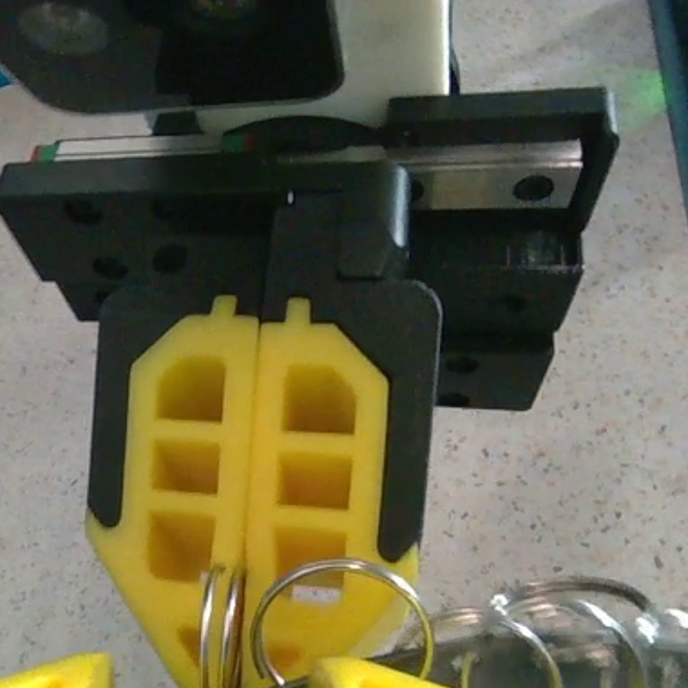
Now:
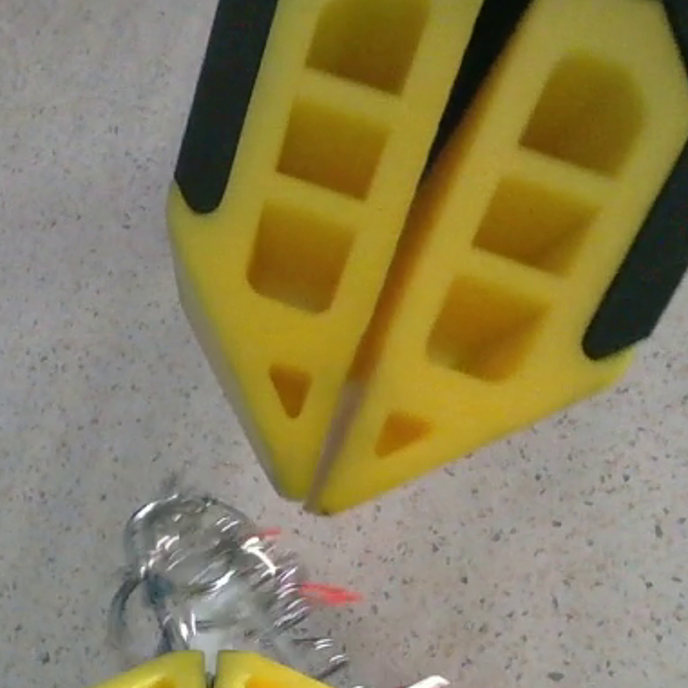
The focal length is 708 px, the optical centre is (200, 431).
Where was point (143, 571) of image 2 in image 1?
hidden
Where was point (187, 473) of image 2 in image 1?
hidden
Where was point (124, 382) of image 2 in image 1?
hidden
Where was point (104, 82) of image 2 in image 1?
hidden
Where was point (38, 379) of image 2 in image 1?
[71, 501]
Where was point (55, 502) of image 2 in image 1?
[94, 613]
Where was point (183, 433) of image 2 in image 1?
hidden
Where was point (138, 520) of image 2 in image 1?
hidden
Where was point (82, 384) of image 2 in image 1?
hidden
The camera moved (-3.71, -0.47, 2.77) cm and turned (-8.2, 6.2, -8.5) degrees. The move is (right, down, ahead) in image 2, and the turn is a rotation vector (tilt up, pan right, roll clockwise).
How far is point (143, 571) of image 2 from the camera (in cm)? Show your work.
Match in image 1: hidden, so can't triangulate
Depth ≈ 33.8 cm
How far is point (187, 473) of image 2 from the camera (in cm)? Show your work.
Match in image 1: hidden, so can't triangulate
Depth ≈ 35.3 cm
